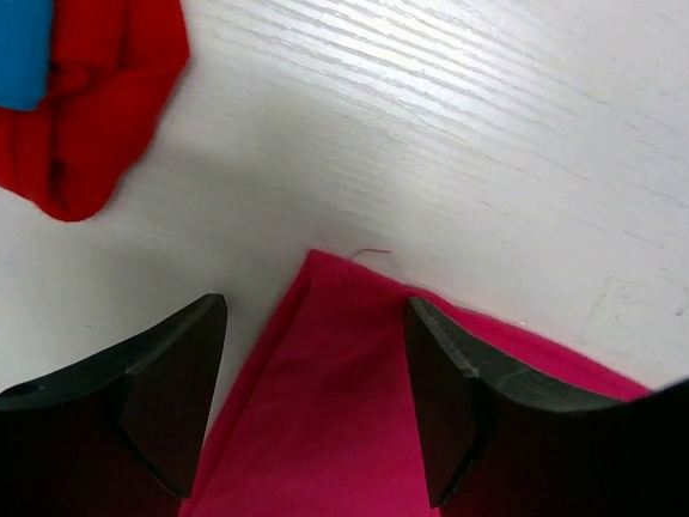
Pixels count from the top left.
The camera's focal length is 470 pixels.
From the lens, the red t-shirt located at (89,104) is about 5 inches away.
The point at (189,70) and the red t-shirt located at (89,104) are 1 inch apart.
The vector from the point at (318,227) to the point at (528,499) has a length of 4 inches.
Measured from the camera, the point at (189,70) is 5 inches away.
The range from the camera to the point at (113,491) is 3 inches.
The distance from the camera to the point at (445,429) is 4 inches.
